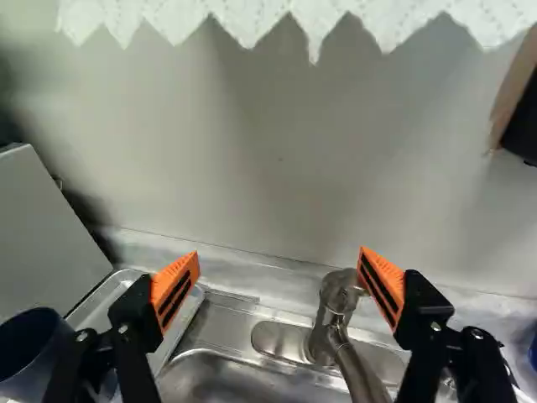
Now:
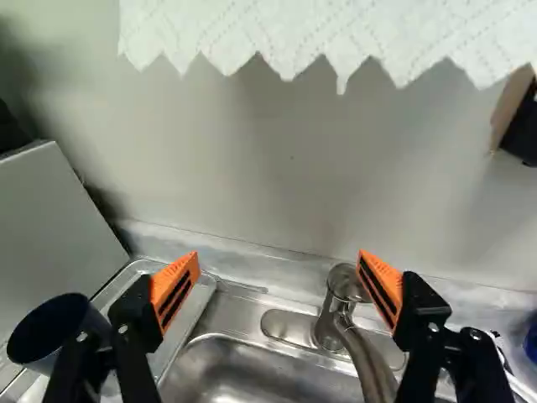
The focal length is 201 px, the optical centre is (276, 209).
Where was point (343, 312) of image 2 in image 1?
[337, 326]
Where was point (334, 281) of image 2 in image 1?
[327, 291]
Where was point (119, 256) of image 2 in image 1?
[101, 265]
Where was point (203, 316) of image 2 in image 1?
[189, 329]
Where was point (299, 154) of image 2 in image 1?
[289, 155]
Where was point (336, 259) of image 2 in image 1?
[329, 267]
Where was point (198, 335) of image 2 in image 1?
[183, 351]
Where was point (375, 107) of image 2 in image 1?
[367, 104]
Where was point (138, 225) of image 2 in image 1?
[120, 232]
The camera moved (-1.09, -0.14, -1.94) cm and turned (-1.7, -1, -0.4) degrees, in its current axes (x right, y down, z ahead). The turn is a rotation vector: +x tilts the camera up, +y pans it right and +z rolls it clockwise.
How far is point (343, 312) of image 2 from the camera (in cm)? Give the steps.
In image 1: (337, 326)
Lens distortion: small
Corrected for the turn = (337, 326) rotated by (1.7, 1, 0.4) degrees = (339, 319)
Shift in y = 319 − 312 = 7 px, too small to triangulate
Depth ≈ 27.9 cm
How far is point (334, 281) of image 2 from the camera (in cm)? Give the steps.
In image 1: (327, 291)
Lens distortion: small
Corrected for the turn = (327, 291) rotated by (1.7, 1, 0.4) degrees = (330, 285)
Shift in x = 330 − 334 = -4 px, too small to triangulate
Depth ≈ 26.9 cm
